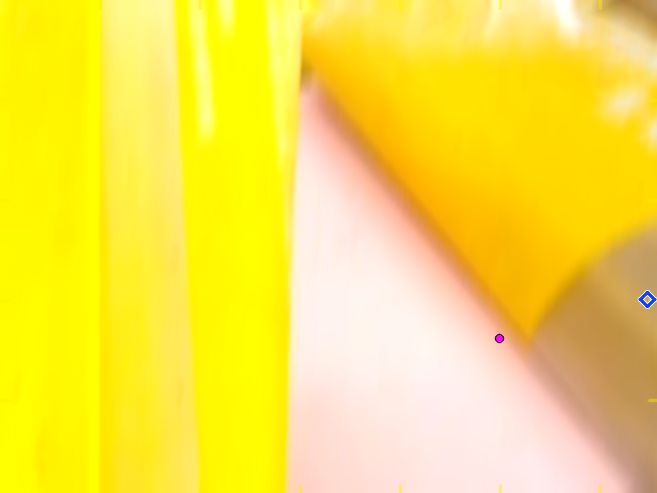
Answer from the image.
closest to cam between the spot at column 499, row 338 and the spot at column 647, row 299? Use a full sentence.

When the spot at column 499, row 338 and the spot at column 647, row 299 are compared by distance to the camera, the closer is the spot at column 647, row 299.

